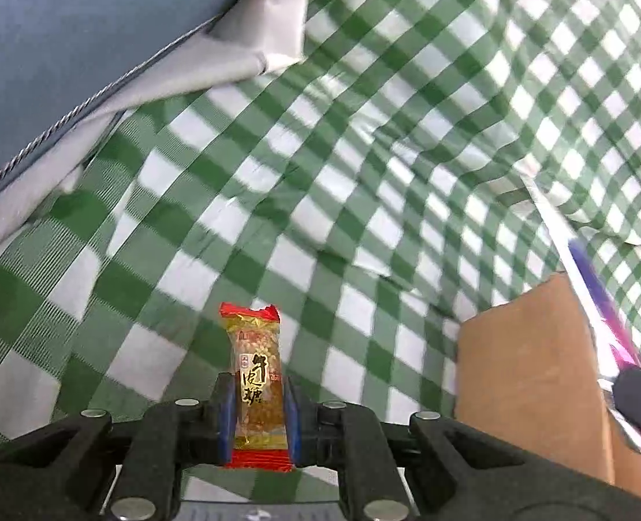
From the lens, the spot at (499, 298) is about 0.485 metres away.
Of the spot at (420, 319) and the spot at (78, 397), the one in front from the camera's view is the spot at (78, 397).
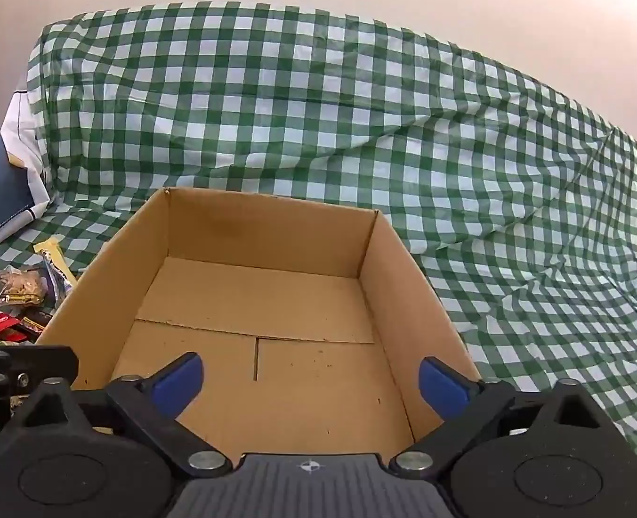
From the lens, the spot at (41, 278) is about 0.358 metres away.
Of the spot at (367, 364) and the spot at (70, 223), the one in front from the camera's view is the spot at (367, 364).
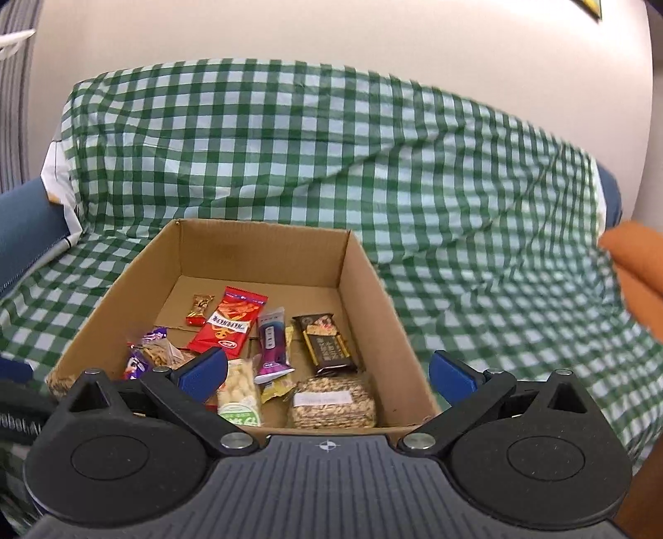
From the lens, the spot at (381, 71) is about 0.729 metres away.
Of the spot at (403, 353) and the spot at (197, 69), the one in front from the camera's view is the spot at (403, 353).
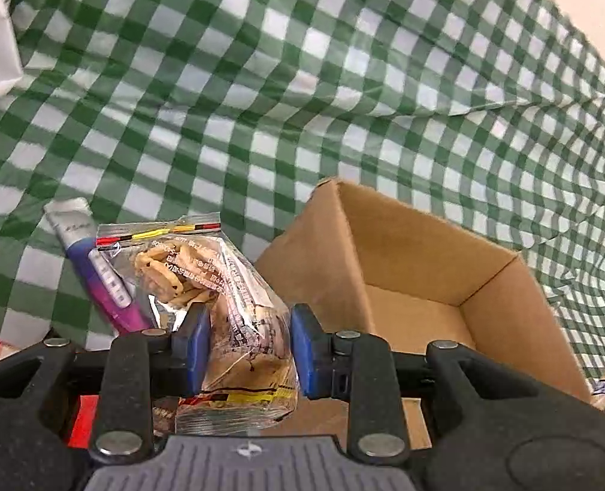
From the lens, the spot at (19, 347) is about 0.251 metres away.
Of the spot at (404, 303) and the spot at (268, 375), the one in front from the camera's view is the spot at (268, 375).
